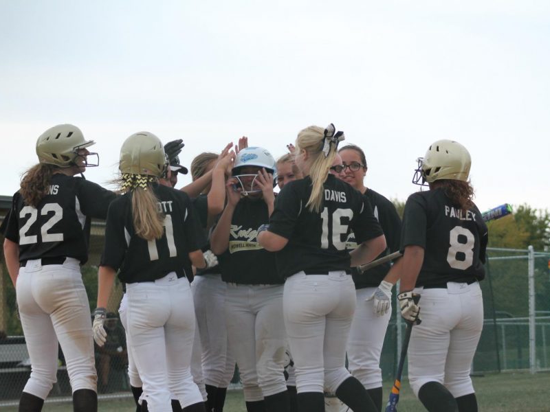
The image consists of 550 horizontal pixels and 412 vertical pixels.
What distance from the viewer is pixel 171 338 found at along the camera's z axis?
11.3 m

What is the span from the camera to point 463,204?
11.8 m

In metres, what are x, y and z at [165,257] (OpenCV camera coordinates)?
(-0.69, 0.33, 11.21)

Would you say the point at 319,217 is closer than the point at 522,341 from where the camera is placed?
Yes

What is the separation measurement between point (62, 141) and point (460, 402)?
3.30 metres

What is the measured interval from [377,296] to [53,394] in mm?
11867

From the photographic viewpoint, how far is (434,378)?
1155 centimetres

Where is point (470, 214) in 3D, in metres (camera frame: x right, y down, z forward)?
(1.31, 0.06, 11.89)

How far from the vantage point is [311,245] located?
11.4m

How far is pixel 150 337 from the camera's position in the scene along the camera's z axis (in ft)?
36.0

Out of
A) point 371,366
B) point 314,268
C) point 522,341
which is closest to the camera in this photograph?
point 314,268

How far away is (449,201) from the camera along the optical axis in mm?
11790

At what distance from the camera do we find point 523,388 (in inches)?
995

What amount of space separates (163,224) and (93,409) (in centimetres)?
141

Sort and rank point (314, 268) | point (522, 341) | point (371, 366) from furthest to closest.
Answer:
point (522, 341), point (371, 366), point (314, 268)

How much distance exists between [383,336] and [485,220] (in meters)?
1.35

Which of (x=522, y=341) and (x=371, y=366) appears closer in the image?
(x=371, y=366)

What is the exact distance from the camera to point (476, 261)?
11907 millimetres

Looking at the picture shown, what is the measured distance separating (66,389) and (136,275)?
42.6ft

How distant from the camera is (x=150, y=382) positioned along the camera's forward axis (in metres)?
10.9

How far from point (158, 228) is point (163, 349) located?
0.76 meters

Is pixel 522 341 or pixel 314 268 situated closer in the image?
pixel 314 268

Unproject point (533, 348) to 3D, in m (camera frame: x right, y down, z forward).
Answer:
(4.82, 2.65, 33.10)
